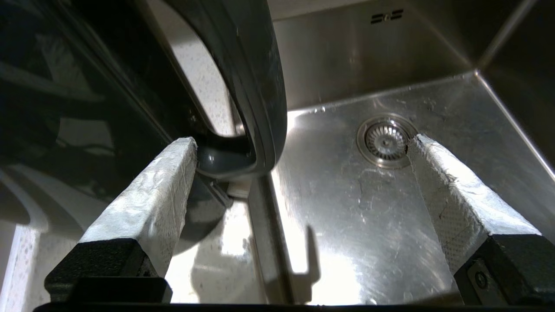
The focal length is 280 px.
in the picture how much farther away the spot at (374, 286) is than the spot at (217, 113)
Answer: About 4.1 inches.
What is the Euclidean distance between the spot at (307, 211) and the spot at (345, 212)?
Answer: About 2.5 inches.
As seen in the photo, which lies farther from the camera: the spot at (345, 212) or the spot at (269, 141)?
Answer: The spot at (345, 212).
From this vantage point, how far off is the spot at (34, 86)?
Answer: About 3.8 inches.
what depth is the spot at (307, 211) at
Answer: About 19.0 inches.
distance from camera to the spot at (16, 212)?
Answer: About 5.5 inches.
